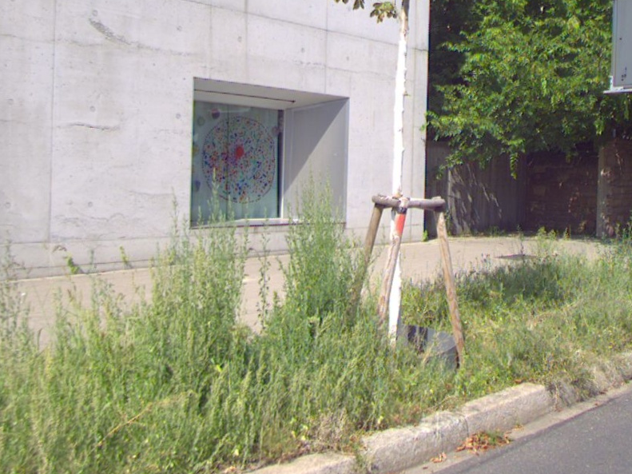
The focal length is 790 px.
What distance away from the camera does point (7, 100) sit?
952 centimetres

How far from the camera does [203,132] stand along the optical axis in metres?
12.3

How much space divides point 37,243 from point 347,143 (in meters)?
5.72

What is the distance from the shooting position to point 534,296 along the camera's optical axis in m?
7.82

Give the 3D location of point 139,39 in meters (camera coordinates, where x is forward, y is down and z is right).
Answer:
(10.70, -2.59, -2.39)

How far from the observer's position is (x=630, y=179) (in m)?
17.9

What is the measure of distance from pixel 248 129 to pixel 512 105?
7.07 metres

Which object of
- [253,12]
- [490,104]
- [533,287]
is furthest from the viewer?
[490,104]

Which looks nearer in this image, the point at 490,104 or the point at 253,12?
the point at 253,12

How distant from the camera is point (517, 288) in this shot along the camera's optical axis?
8192 mm

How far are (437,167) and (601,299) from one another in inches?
362

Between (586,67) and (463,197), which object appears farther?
(463,197)

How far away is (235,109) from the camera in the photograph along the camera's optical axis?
12702 millimetres

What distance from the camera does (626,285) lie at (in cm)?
759

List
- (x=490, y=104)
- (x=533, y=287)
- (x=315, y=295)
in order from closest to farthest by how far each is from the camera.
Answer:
(x=533, y=287)
(x=315, y=295)
(x=490, y=104)

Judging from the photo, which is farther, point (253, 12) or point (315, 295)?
point (253, 12)

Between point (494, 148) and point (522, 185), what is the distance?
9.99 feet

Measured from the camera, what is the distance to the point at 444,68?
59.3 feet

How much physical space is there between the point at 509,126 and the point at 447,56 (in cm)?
317

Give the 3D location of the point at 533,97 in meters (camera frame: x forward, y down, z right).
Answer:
(16.43, -2.84, 4.60)

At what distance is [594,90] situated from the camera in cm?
1579

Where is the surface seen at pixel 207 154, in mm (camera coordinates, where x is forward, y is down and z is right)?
(12450, -1251, -1694)

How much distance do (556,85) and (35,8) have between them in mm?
9785
